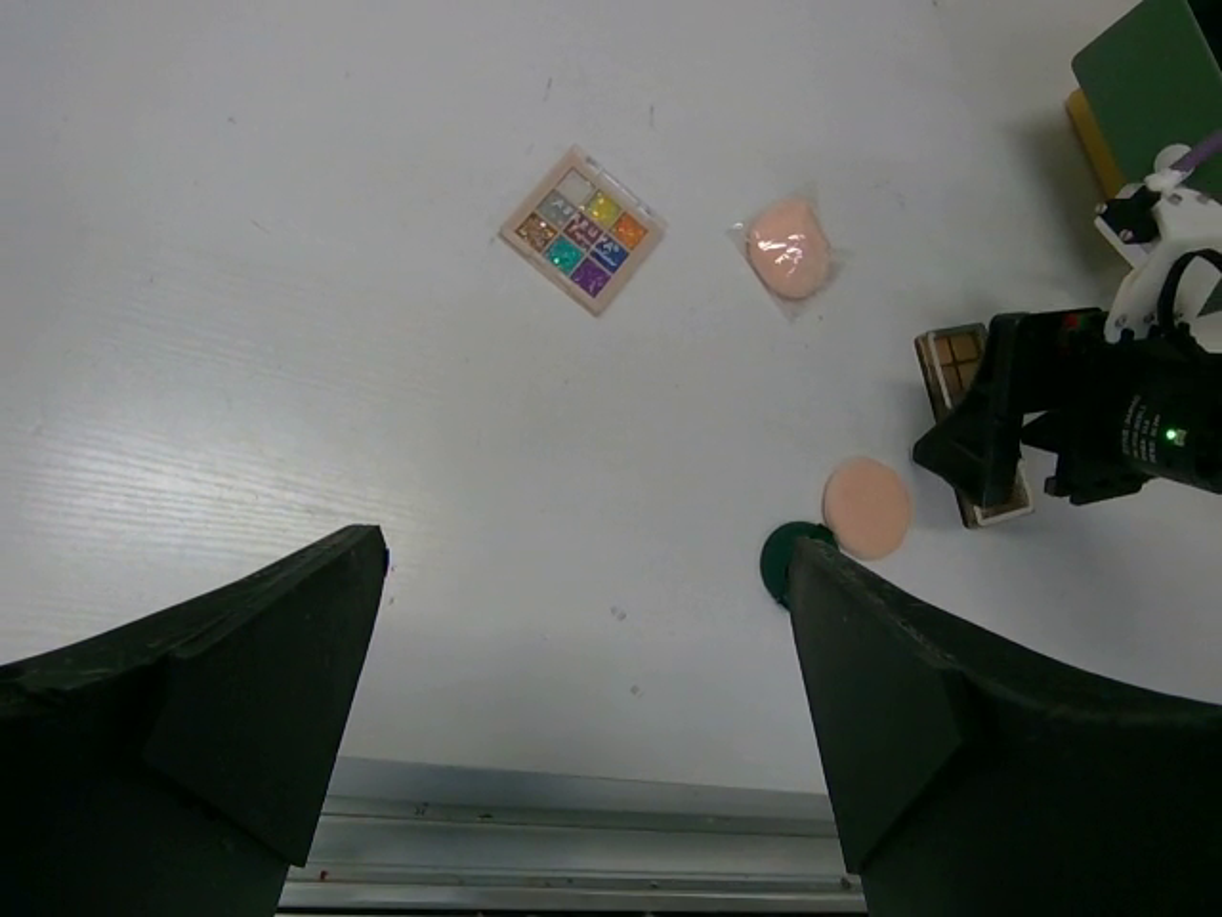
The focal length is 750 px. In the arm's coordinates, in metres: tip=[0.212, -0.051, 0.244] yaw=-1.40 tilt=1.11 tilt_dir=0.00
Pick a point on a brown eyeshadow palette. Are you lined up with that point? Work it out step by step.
Brown eyeshadow palette: at (951, 352)
Spot straight below the gripper: (444, 587)
Gap right in the picture ~ 0.314 m
Gap up in the picture ~ 0.156 m
Picture right, in the arm's axes = (cos(yaw), sin(yaw)) = (cos(-1.40), sin(-1.40)) = (0.170, -0.985)
Picture up, in the arm's axes = (-sin(yaw), cos(yaw)) = (0.985, 0.170)
Move = gap right * picture right + gap up * picture up = 0.314 * (0.170, -0.985) + 0.156 * (0.985, 0.170) = (0.207, -0.283) m
Goal = tip + move = (0.212, -0.051) + (0.207, -0.283) = (0.419, -0.334) m
Length of the move = sqrt(0.207**2 + (-0.283)**2) = 0.351 m
Lined up (within 0.02 m)? 0.351 >= 0.02, so no
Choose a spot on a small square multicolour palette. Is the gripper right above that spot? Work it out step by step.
Small square multicolour palette: at (583, 228)
Spot straight below the gripper: (444, 587)
Gap right in the picture ~ 0.066 m
Gap up in the picture ~ 0.201 m
Picture right, in the arm's axes = (cos(yaw), sin(yaw)) = (cos(-1.40), sin(-1.40)) = (0.170, -0.985)
Picture up, in the arm's axes = (-sin(yaw), cos(yaw)) = (0.985, 0.170)
Move = gap right * picture right + gap up * picture up = 0.066 * (0.170, -0.985) + 0.201 * (0.985, 0.170) = (0.209, -0.031) m
Goal = tip + move = (0.212, -0.051) + (0.209, -0.031) = (0.421, -0.082) m
Length of the move = sqrt(0.209**2 + (-0.031)**2) = 0.211 m
Lined up (within 0.02 m)? 0.211 >= 0.02, so no
